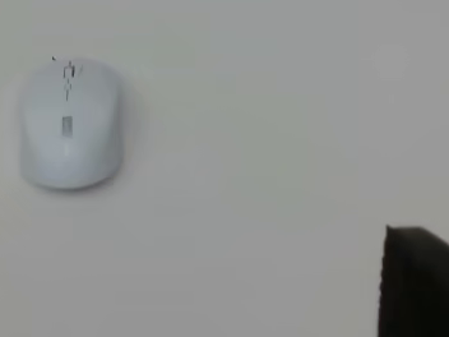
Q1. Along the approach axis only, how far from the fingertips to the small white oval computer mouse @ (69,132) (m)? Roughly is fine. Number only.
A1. 0.29

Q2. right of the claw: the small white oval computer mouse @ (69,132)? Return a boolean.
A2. false

